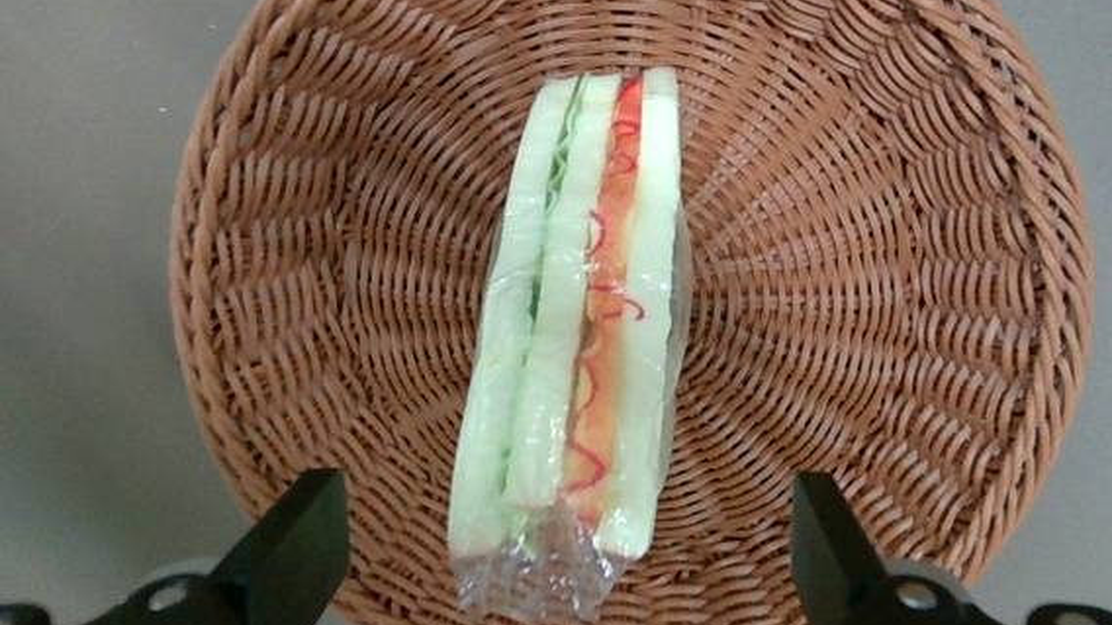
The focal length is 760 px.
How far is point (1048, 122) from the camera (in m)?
0.221
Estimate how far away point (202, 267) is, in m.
0.246
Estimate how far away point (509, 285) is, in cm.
20.3
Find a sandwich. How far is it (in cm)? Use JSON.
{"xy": [578, 349], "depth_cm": 19.2}
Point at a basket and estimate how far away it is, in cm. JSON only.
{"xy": [881, 151], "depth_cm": 26.8}
